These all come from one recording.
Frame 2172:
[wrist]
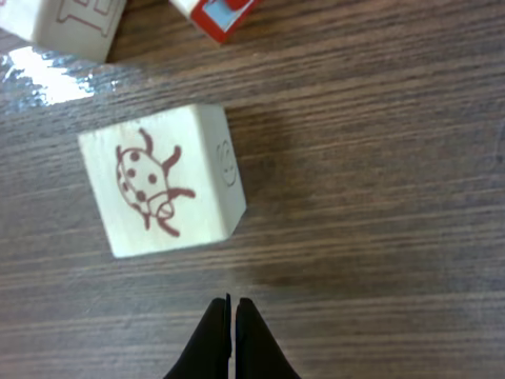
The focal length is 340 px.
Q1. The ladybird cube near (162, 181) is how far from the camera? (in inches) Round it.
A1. about 3 inches

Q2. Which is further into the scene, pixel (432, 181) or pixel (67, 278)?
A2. pixel (67, 278)

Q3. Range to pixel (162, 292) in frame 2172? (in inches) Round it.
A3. about 4 inches

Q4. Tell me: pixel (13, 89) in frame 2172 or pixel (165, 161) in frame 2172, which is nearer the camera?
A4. pixel (165, 161) in frame 2172

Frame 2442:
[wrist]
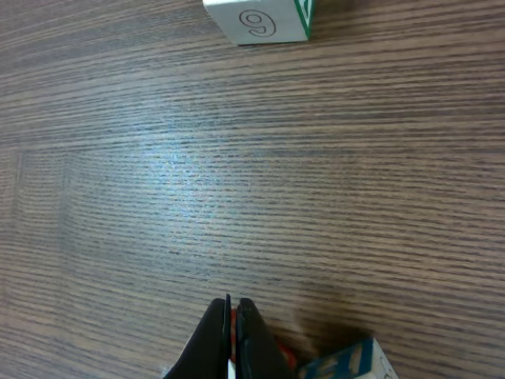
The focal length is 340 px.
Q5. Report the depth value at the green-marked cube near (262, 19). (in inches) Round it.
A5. about 5 inches

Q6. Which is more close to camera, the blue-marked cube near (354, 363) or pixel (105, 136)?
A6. the blue-marked cube near (354, 363)

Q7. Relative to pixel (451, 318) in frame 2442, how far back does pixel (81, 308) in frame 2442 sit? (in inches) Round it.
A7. about 2 inches

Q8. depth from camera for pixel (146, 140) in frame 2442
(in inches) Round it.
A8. about 6 inches

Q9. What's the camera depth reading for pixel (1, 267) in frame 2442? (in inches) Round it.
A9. about 7 inches

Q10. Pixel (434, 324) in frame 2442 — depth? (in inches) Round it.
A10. about 4 inches

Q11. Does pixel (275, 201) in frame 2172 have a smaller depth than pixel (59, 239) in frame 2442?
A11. yes

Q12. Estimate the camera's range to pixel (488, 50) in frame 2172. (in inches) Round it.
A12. about 3 inches

